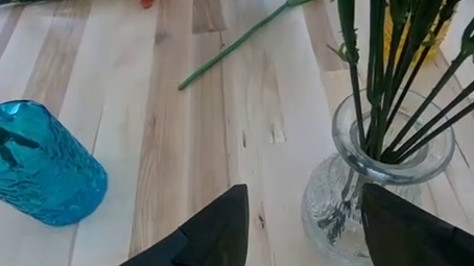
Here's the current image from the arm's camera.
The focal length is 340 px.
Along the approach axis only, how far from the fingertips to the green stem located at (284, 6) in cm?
34.4 cm
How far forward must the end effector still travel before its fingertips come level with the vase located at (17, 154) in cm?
9.4 cm
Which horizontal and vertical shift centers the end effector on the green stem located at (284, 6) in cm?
left 0.1 cm, then up 6.7 cm
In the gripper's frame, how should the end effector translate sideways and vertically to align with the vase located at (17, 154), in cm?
left 16.9 cm, then down 2.3 cm
